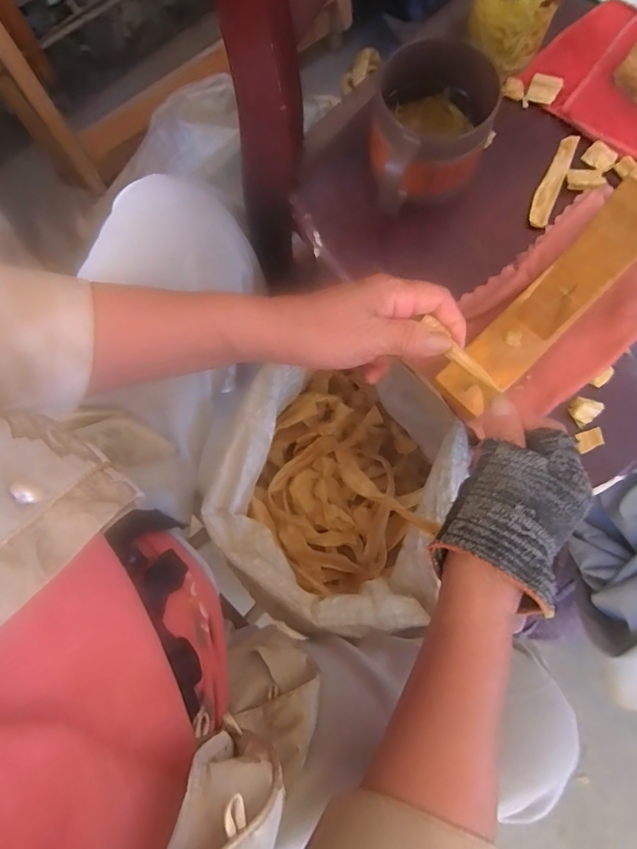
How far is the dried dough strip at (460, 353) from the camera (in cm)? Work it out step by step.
Edge pixels: (423, 318), (496, 395)
True span ≈ 7.0 cm
Span in pixels = √((496 − 423)² + (395 − 318)²) = 106 px
Focal length ≈ 460 px
Distance = focal length × true span ÷ span in pixels = 460 × 7.0 ÷ 106 = 30.4 cm
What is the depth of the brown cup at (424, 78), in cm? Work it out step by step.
Edge pixels: (435, 37), (435, 203)
True span ≈ 13.7 cm
Span in pixels = 203 − 37 = 166 px
Distance = focal length × true span ÷ span in pixels = 460 × 13.7 ÷ 166 = 38.0 cm
